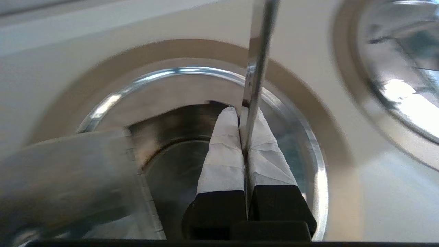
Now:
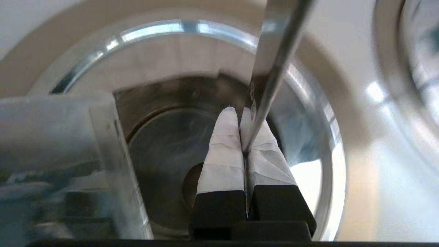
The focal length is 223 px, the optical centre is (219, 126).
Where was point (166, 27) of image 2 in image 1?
[165, 73]
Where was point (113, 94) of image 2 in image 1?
[128, 129]
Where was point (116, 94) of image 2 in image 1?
[130, 128]
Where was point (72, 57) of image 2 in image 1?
[95, 104]
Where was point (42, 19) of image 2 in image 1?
[72, 79]
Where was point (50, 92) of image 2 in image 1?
[78, 132]
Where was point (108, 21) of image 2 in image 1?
[120, 74]
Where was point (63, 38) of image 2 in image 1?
[88, 90]
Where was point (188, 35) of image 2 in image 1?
[183, 76]
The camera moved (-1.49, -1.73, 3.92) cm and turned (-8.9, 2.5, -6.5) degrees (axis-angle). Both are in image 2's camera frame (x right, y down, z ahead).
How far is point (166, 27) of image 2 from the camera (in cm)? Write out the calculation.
In image 1: (165, 73)
Lens distortion: small
Without the rotation = (165, 73) rotated by (8.9, -2.5, 6.5) degrees = (160, 27)
Shift in x = 160 − 166 = -6 px, too small to triangulate
Depth ≈ 19.6 cm
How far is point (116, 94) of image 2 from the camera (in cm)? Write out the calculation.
In image 1: (130, 128)
Lens distortion: small
Without the rotation = (130, 128) rotated by (8.9, -2.5, 6.5) degrees = (119, 82)
Shift in y = 82 − 94 = -12 px
Pixels from centre = 82 − 126 = -44 px
Depth = (focal length × move down − pixels from centre × move ahead) ÷ shift = (223 × (-1.73) − (-44) × 3.92) ÷ (-12) = (-385.79 − (-172.48)) ÷ (-12) = -213.31 ÷ (-12) = 17.8 cm
